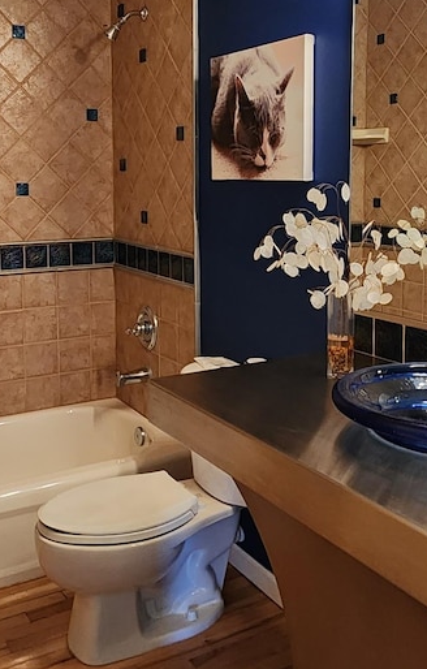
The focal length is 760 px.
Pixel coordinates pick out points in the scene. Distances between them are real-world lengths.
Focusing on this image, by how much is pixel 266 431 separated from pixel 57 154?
2142 mm

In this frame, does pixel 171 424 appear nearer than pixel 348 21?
Yes

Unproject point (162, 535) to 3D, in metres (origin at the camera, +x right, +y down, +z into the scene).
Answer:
(-0.14, 0.54, 2.13)

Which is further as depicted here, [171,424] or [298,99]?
[298,99]

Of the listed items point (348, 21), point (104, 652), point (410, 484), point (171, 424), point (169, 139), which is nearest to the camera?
point (410, 484)

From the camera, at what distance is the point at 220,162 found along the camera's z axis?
2.44 m

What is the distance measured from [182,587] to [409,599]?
4.45ft

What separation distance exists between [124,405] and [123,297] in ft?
1.52

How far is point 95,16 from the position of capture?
311cm

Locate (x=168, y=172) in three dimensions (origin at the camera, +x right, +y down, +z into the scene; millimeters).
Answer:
(-170, -614, 2827)

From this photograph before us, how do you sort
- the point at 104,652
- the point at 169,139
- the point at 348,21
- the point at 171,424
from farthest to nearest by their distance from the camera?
the point at 169,139 > the point at 104,652 > the point at 348,21 > the point at 171,424

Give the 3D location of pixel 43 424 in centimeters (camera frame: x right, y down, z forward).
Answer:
(-70, 37, 318)

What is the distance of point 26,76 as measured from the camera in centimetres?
300

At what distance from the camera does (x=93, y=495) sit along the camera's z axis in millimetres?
2284

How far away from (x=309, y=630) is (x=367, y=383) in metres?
0.48

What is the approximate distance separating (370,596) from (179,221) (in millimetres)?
1772

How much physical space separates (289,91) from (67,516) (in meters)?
1.34

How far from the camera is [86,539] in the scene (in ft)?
6.79

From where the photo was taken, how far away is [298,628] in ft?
5.04

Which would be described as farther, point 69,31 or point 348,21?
point 69,31

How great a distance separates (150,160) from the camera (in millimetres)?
2952

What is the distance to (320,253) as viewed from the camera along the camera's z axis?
175cm

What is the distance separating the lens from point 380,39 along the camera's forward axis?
1.80 m
